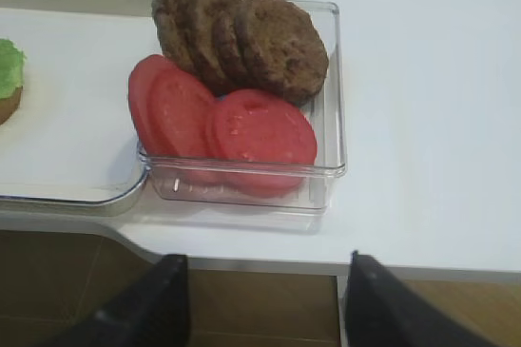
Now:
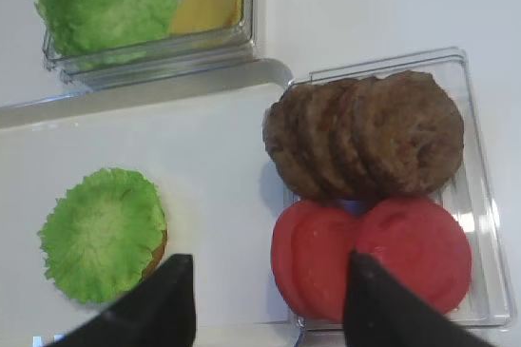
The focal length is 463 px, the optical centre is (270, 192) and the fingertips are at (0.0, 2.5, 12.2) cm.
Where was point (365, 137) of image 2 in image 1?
[246, 19]
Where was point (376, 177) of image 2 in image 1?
[248, 60]
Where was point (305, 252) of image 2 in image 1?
[164, 90]
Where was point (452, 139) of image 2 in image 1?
[317, 66]
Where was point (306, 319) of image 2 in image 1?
[151, 150]
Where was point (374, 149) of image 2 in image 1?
[251, 32]
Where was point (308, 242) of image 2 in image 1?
[168, 87]
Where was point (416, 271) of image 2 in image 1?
[267, 147]
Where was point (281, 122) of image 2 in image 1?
out of view
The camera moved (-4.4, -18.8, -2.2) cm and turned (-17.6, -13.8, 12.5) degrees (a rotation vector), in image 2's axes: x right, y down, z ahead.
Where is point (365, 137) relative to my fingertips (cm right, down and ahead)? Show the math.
Same point in image 1: (246, 19)
Lens distortion: small
With the camera's turn undone = (246, 19) rotated by (17.6, 13.8, -12.5) degrees = (302, -174)
Shift in y = -174 - 137 = -311 px
Pixels from centre = -174 - 192 = -366 px
Depth = (focal length * move down - pixels from centre * move ahead) / shift = (463 * (-18.8) - (-366) * (-2.2)) / (-311) = (-8704.4 - 805.2) / (-311) = -9509.6 / (-311) = 30.6 cm
Right of the camera = (x - centre x) * depth / focal length = (365 - 270) * 30.6 / 463 = 6.3 cm
Down from the camera = (y - centre y) * depth / focal length = (137 - 192) * 30.6 / 463 = -3.6 cm
From the fingertips = (right, down, depth) - fingertips = (6.3, -3.6, 30.6) - (0.0, 2.5, 12.2) = (6.3, -6.1, 18.4) cm
If I closed now, would that point be between the fingertips? no
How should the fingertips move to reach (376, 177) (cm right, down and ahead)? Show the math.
Same point in image 1: (248, 60)
Lens distortion: small
With the camera's turn undone = (248, 60) rotated by (17.6, 13.8, -12.5) degrees = (315, -120)
Shift in y = -120 - 177 = -297 px
Pixels from centre = -120 - 192 = -312 px
Depth = (focal length * move down - pixels from centre * move ahead) / shift = (463 * (-18.8) - (-312) * (-2.2)) / (-297) = (-8704.4 - 686.4) / (-297) = -9390.8 / (-297) = 31.6 cm
Right of the camera = (x - centre x) * depth / focal length = (376 - 270) * 31.6 / 463 = 7.2 cm
Down from the camera = (y - centre y) * depth / focal length = (177 - 192) * 31.6 / 463 = -1.0 cm
From the fingertips = (right, down, depth) - fingertips = (7.2, -1.0, 31.6) - (0.0, 2.5, 12.2) = (7.2, -3.5, 19.4) cm
If I closed now, would that point be between the fingertips? no
